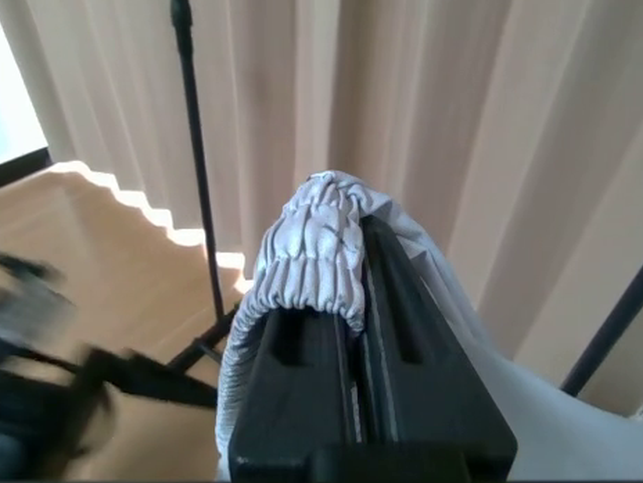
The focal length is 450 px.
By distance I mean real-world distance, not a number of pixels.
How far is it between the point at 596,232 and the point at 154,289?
1.073m

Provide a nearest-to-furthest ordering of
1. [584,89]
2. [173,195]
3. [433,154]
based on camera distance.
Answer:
[584,89] → [433,154] → [173,195]

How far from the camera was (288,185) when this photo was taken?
2.993 ft

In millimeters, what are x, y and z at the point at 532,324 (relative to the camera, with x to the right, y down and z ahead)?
(377, 147, 807)

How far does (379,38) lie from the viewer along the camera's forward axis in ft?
2.124

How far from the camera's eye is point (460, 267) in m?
0.821

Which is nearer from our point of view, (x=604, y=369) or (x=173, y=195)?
(x=604, y=369)

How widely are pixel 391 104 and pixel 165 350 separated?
807 mm

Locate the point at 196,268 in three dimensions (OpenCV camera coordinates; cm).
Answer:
(-37.1, 8.1, 132.6)

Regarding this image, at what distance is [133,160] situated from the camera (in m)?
1.262

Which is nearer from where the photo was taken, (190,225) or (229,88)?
(229,88)

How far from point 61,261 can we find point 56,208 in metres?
0.282

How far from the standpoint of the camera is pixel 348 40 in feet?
2.321

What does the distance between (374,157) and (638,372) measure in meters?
0.549

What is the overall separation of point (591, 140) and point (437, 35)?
25.0cm

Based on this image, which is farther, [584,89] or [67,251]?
[67,251]

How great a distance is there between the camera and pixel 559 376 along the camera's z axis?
0.841 metres

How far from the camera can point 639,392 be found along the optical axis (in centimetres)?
74.7

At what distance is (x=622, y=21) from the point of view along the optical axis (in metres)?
0.511

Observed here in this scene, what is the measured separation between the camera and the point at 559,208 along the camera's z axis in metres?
0.667

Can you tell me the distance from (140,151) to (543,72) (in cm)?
98.3

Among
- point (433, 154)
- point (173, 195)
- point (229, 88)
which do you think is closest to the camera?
point (433, 154)

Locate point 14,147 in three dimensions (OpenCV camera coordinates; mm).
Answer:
(-1223, -373, 1748)
